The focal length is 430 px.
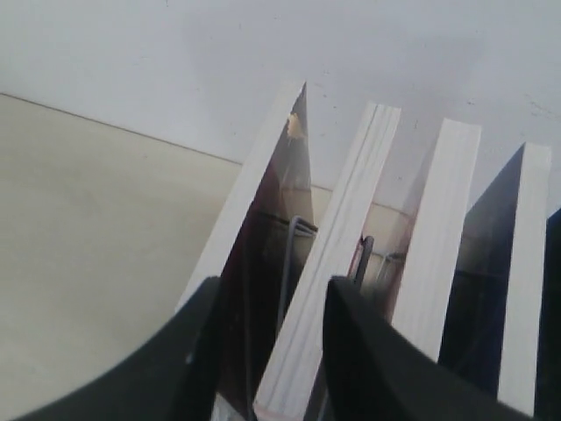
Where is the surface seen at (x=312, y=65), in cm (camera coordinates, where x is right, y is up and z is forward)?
(2.5, 9.5, 32.4)

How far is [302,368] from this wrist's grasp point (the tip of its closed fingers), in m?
0.034

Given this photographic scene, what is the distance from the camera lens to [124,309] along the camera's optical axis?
372 millimetres

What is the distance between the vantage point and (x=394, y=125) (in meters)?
0.204

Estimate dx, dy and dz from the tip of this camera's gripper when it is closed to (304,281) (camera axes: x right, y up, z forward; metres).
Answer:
(0.010, -0.001, 0.039)

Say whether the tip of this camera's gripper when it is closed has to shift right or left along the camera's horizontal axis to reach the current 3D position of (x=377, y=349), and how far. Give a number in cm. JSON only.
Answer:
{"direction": "right", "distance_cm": 1.9}

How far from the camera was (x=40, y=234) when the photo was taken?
418 millimetres

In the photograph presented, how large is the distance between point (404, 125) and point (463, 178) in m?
0.161

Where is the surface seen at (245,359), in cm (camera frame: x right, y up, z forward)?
(-1.6, -8.4, 21.8)

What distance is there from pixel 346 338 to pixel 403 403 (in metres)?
0.029

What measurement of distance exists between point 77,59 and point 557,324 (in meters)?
0.436

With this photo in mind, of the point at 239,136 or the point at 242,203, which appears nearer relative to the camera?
the point at 242,203

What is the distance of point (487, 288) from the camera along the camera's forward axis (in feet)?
0.601

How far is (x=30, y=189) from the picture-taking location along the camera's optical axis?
1.472 ft

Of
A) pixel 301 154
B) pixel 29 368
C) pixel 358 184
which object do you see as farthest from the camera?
pixel 29 368

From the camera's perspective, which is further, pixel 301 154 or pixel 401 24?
pixel 401 24

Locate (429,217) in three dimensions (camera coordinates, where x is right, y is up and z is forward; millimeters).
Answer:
(59, -10, 171)

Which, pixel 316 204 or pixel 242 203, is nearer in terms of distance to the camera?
pixel 242 203

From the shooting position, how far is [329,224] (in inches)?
6.74

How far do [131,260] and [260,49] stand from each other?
22.1 cm

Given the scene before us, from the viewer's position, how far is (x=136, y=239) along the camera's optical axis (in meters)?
0.412

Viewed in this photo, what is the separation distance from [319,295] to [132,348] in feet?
0.838

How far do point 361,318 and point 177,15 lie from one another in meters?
0.308

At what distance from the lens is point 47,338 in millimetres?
360

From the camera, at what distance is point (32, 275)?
39.3 cm

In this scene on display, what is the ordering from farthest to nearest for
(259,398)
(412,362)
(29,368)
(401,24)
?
1. (29,368)
2. (401,24)
3. (259,398)
4. (412,362)

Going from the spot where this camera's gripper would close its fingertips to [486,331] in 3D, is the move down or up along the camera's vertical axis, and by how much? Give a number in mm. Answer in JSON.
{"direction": "down", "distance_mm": 22}
